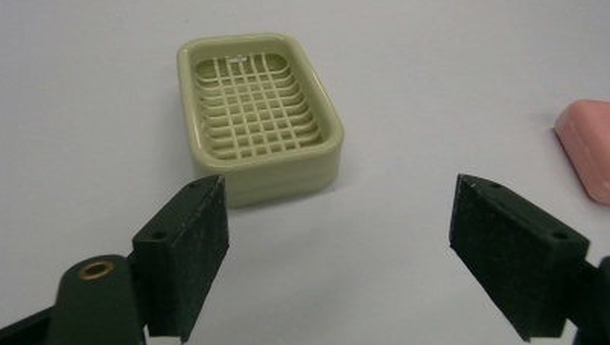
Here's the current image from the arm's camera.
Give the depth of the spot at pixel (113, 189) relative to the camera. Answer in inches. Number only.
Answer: 7.2
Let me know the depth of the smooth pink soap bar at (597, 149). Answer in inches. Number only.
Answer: 8.2
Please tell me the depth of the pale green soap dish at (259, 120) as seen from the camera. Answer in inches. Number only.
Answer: 8.0
